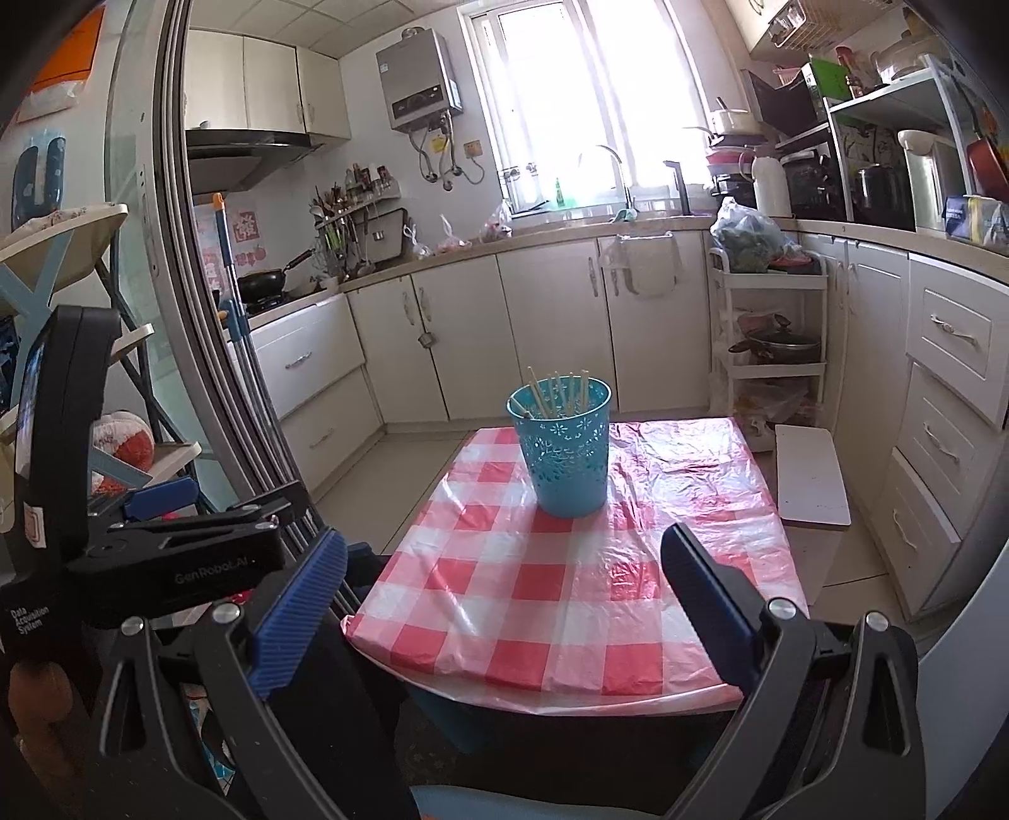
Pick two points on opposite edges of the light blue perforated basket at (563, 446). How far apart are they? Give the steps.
True span ≈ 10.8 cm
Edges: (523, 454), (608, 446)
Apparent span = √((608 - 523)² + (454 - 446)²) = 85 px
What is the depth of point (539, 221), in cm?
173.0
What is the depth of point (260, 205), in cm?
157.3
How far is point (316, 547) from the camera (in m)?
0.095
